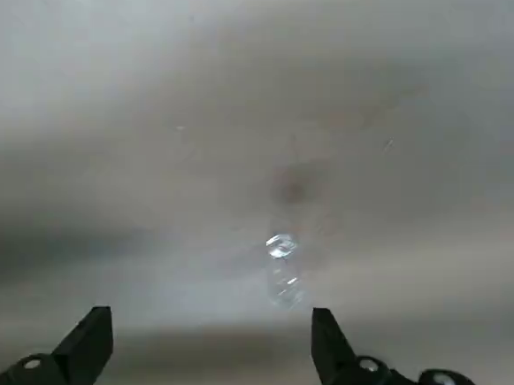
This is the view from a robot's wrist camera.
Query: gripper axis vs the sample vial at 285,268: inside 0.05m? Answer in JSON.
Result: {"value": false}
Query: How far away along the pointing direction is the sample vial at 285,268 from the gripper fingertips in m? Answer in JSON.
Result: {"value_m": 0.195}
